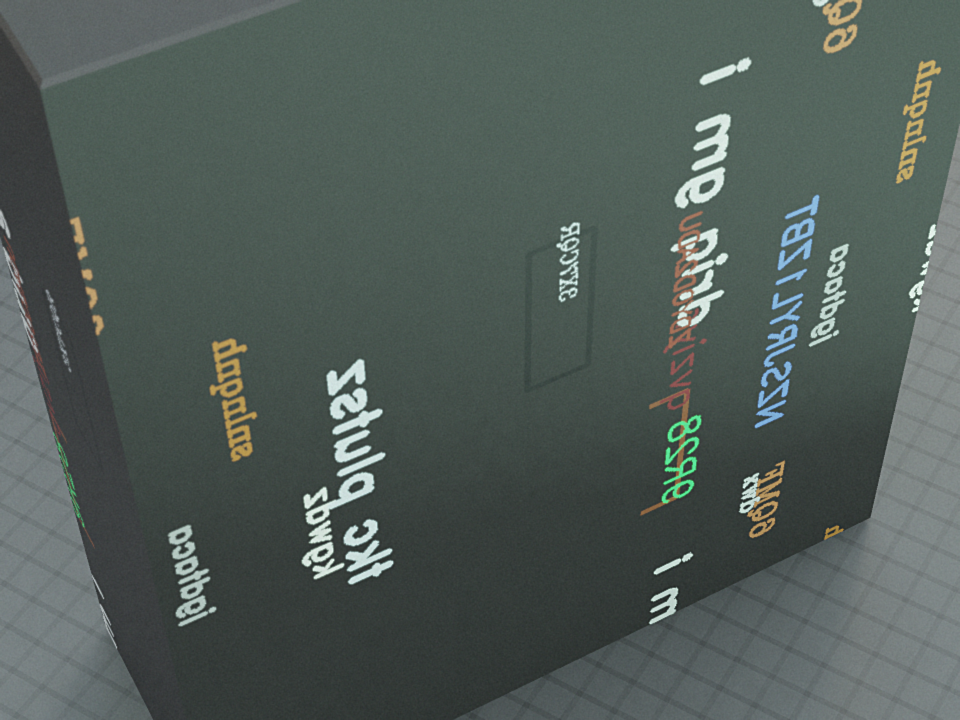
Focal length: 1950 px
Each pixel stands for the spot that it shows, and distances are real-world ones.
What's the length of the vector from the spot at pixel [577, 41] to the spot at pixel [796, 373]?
I get 120 millimeters.
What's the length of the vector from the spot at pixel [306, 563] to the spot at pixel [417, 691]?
I get 62 millimeters.
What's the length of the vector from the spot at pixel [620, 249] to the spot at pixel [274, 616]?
I get 93 millimeters.
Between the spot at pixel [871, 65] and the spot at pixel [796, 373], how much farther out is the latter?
Around 56 millimeters, I think.
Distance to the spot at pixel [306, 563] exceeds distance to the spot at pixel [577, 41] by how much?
Close to 56 millimeters.
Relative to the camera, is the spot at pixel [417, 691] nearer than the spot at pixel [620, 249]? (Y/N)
N
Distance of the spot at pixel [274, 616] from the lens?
Roughly 358 millimeters from the viewpoint.
